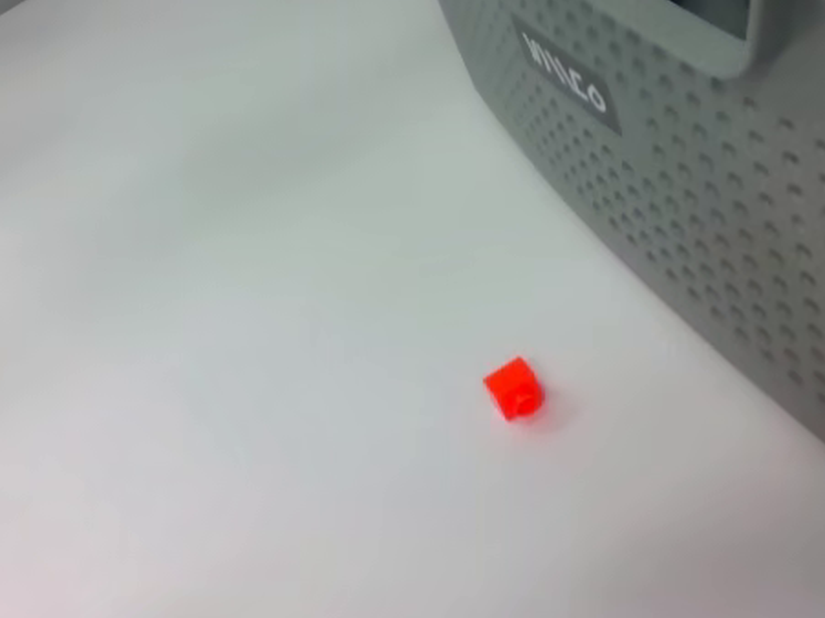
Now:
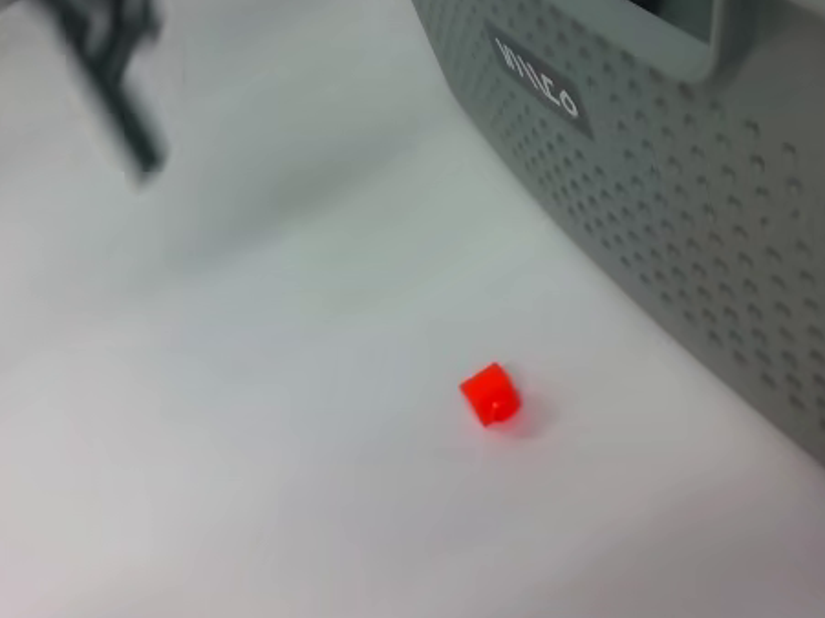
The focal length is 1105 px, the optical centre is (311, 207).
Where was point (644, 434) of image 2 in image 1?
[668, 429]
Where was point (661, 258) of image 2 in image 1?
[687, 254]
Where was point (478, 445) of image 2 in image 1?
[501, 439]
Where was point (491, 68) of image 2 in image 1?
[517, 63]
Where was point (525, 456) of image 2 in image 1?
[548, 450]
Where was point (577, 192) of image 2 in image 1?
[602, 188]
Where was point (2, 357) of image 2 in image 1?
[25, 347]
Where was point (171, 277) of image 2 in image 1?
[193, 268]
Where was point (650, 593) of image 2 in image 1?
[673, 587]
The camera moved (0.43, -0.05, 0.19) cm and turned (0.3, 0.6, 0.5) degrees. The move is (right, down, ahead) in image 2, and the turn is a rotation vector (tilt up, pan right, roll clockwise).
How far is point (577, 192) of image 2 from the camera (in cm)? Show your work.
Same point in image 1: (602, 188)
Lens distortion: small
Corrected for the turn = (602, 188) rotated by (-0.3, -0.6, -0.5) degrees = (589, 191)
Shift in x = 589 - 577 = 12 px
Pixels from centre = 589 - 311 = 278 px
Depth = (focal length * move right - pixels from centre * move ahead) / shift = (1105 * 0.43 - 278 * 0.19) / 12 = (475.15 - 52.82) / 12 = 422.33 / 12 = 35.2 cm
